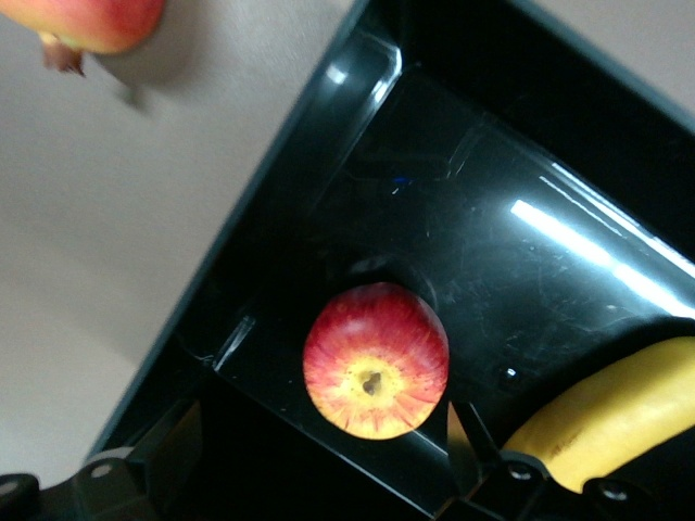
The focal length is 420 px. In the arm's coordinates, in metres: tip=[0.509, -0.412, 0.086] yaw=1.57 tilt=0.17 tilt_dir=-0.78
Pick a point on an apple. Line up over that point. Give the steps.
Apple: pixel (375, 360)
Going straight down, the gripper lands at: (333, 393)
Offset right in the picture ≈ 0.018 m
Offset up in the picture ≈ 0.017 m
Picture right, in the arm's axes = (cos(yaw), sin(yaw)) = (cos(1.57), sin(1.57)) = (0.001, 1.000)
Picture up, in the arm's axes = (-sin(yaw), cos(yaw)) = (-1.000, 0.001)
Move = offset right · picture right + offset up · picture up = 0.018 · (0.001, 1.000) + 0.017 · (-1.000, 0.001) = (-0.017, 0.018) m
New position = tip + move = (0.509, -0.412) + (-0.017, 0.018) = (0.492, -0.394) m
Distance to move = √((-0.017)² + 0.018²) = 0.025 m
Lined up to begin with (within 0.02 m)? 0.025 ≥ 0.02, so no
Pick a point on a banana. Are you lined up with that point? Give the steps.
Banana: pixel (633, 404)
Going straight down, the gripper lands at: (333, 393)
Offset right in the picture ≈ 0.142 m
Offset up in the picture ≈ -0.016 m
Picture right, in the arm's axes = (cos(yaw), sin(yaw)) = (cos(1.57), sin(1.57)) = (0.001, 1.000)
Picture up, in the arm's axes = (-sin(yaw), cos(yaw)) = (-1.000, 0.001)
Move = offset right · picture right + offset up · picture up = 0.142 · (0.001, 1.000) + (-0.016) · (-1.000, 0.001) = (0.016, 0.142) m
New position = tip + move = (0.509, -0.412) + (0.016, 0.142) = (0.525, -0.270) m
Distance to move = √(0.016² + 0.142²) = 0.143 m
Lined up (within 0.02 m)? 0.143 ≥ 0.02, so no
